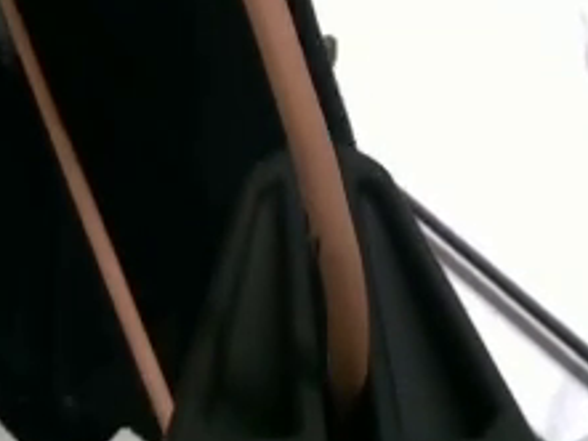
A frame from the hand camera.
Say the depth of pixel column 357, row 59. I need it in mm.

1260

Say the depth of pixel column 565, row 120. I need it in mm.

1227

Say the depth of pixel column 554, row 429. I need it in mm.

1043

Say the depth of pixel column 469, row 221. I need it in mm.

1156

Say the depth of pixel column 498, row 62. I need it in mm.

1266

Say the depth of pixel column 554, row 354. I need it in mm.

1082

